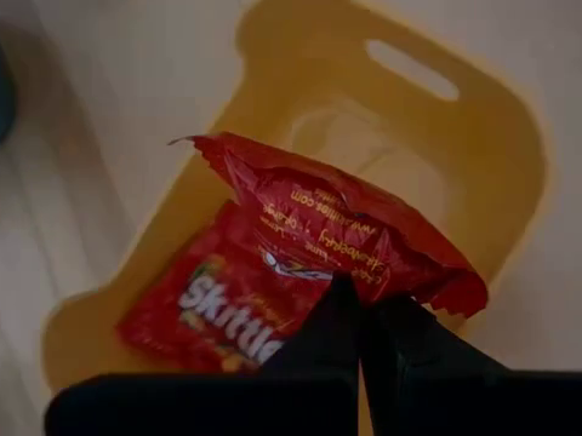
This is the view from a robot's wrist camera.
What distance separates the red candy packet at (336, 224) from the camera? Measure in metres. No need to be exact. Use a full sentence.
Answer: From the lens, the red candy packet at (336, 224) is about 0.09 metres away.
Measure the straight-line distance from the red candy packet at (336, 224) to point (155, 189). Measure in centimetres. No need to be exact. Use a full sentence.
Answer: Taking depth into account, the red candy packet at (336, 224) and point (155, 189) are 12 centimetres apart.
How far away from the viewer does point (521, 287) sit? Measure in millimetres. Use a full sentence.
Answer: Point (521, 287) sits 145 millimetres from the camera.
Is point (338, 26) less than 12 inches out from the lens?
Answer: Yep
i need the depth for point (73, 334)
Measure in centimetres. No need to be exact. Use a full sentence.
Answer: Point (73, 334) sits 14 centimetres from the camera.
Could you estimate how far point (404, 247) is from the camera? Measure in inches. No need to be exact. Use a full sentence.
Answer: In camera coordinates, point (404, 247) has a depth of 4 inches.
